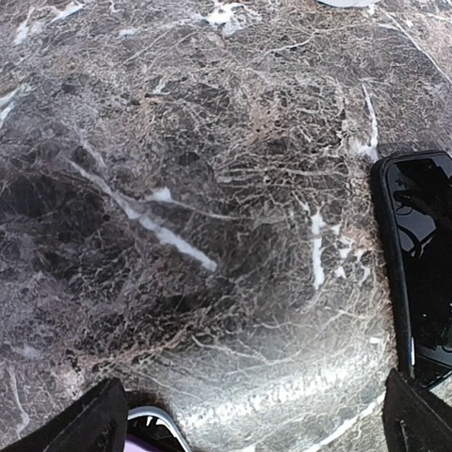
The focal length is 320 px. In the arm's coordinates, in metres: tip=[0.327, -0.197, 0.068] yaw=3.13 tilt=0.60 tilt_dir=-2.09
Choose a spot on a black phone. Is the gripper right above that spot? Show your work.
Black phone: at (420, 211)
Where the gripper would land: (218, 353)
Error right in the picture ≈ 0.117 m
Error up in the picture ≈ 0.069 m
Picture right, in the arm's axes = (cos(yaw), sin(yaw)) = (cos(3.13), sin(3.13)) = (-1.000, 0.012)
Picture up, in the arm's axes = (-sin(yaw), cos(yaw)) = (-0.012, -1.000)
Move = error right × picture right + error up × picture up = 0.117 × (-1.000, 0.012) + 0.069 × (-0.012, -1.000) = (-0.118, -0.068) m
Target = tip + move = (0.327, -0.197) + (-0.118, -0.068) = (0.209, -0.265) m
Length of the move = √((-0.118)² + (-0.068)²) = 0.136 m
Lined up (within 0.02 m)? 0.136 ≥ 0.02, so no
